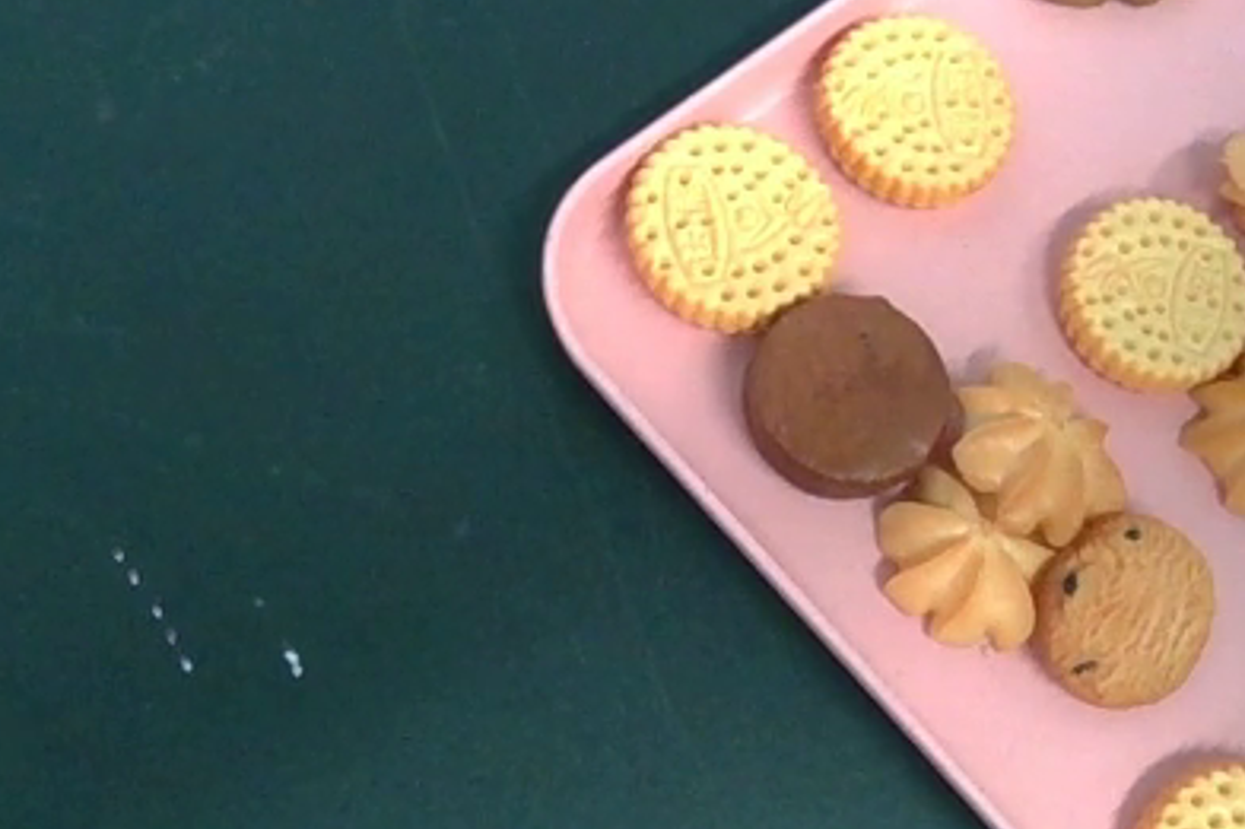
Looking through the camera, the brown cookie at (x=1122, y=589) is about 297 mm away.
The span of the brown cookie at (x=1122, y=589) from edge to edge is 43 mm.
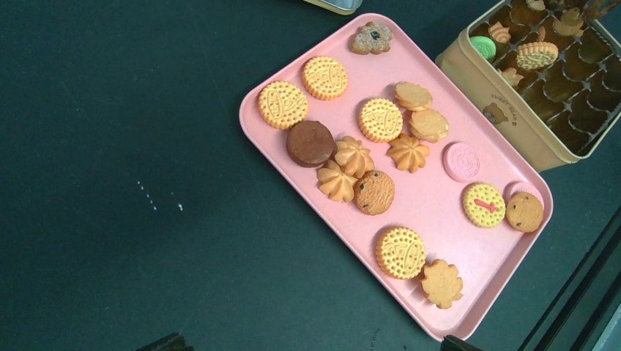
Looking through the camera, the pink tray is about 325 mm away.
